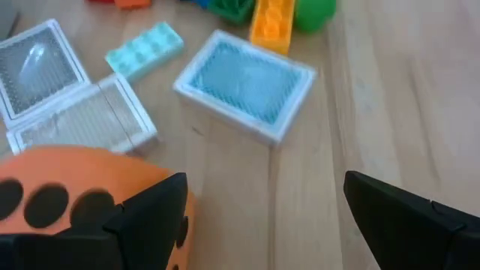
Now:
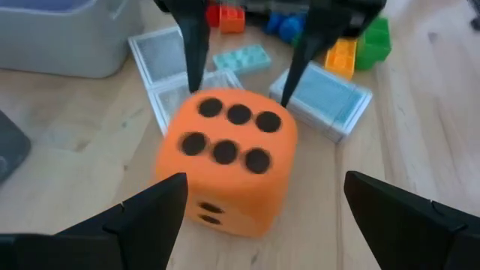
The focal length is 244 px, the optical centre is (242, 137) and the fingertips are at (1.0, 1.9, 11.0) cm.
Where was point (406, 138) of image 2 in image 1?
[366, 124]
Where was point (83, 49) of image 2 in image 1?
out of view
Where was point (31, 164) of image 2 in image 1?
out of view
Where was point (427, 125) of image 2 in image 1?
[395, 100]
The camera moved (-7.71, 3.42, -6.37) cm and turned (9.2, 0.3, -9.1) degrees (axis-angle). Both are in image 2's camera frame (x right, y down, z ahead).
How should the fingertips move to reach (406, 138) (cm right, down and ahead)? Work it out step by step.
In image 1: (366, 124)
Lens distortion: small
Corrected for the turn = (366, 124) rotated by (-9.2, -0.3, 9.1) degrees = (363, 183)
Disparity in y = 183 - 138 = 45 px
Pixels from centre = 183 - 137 = 46 px
Depth = (focal length × move down - pixels from centre × move ahead) / disparity = (244 × 3.42 - 46 × (-6.37)) / 45 = (834.48 - (-293.02)) / 45 = 1127.5 / 45 = 25.1 cm
Right of the camera ≈ 17.1 cm
Down from the camera ≈ 0.1 cm
Offset = (right, down, depth) - fingertips = (17.1, 0.1, 25.1) - (1.0, 1.9, 11.0) = (16.1, -1.8, 14.1) cm
If I closed now, would that point be between the fingertips? no
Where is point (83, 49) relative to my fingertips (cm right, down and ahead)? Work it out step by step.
In image 1: out of view, so can't triangulate
Depth by eye ≈ 24.3 cm
Right of the camera ≈ -16.0 cm
Down from the camera ≈ -9.0 cm
Offset = (right, down, depth) - fingertips = (-16.0, -9.0, 24.3) - (1.0, 1.9, 11.0) = (-17.0, -10.9, 13.3) cm
If I closed now, would that point be between the fingertips? no
